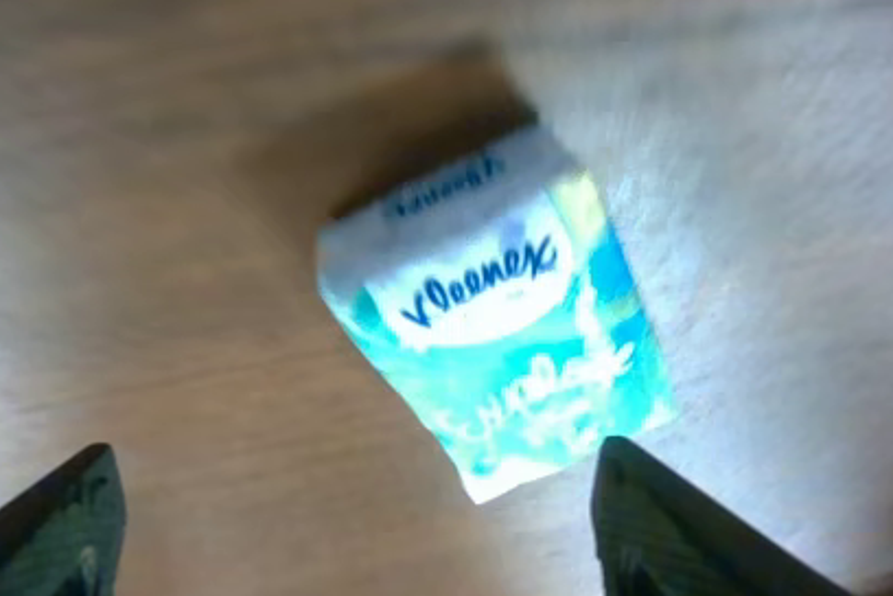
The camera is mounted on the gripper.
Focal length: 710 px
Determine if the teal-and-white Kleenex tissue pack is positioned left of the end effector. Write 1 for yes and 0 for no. 0
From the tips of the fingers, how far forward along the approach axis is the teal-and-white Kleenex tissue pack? 3.9 cm
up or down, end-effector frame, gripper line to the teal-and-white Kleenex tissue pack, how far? 0.8 cm up
